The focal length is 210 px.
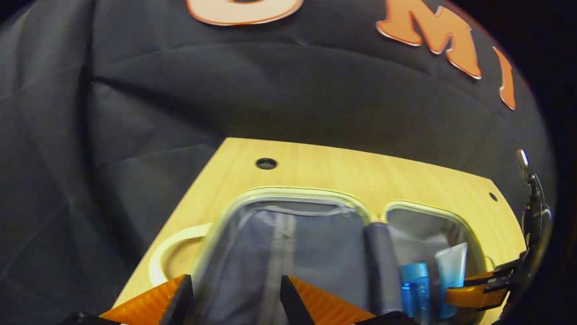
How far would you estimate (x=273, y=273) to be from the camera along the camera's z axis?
0.770 ft

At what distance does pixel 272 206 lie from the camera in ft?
1.104

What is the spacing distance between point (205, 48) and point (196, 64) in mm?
56

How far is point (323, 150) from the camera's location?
2.069 ft

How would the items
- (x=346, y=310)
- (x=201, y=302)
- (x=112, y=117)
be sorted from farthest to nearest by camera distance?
(x=112, y=117) > (x=201, y=302) > (x=346, y=310)

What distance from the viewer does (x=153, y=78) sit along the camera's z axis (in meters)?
0.461

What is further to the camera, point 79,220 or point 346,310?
point 79,220

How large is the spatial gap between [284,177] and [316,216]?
166mm

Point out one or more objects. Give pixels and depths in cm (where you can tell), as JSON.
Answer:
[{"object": "tube", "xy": [451, 267]}, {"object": "pale yellow-rimmed suitcase", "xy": [290, 192], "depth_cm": 34.0}, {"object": "bottle", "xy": [414, 291]}]

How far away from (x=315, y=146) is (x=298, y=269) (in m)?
0.462

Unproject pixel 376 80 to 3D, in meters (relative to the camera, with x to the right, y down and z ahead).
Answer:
(0.243, -0.248, 0.488)

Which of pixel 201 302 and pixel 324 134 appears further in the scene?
pixel 324 134

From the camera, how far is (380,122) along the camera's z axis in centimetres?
56.9

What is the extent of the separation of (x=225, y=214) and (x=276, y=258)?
0.348 ft

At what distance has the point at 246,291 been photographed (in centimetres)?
20.4

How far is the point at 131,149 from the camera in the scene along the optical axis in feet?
1.676

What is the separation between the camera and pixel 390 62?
44.7 centimetres

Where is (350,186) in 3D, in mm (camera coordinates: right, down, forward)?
(155, 62, 502)
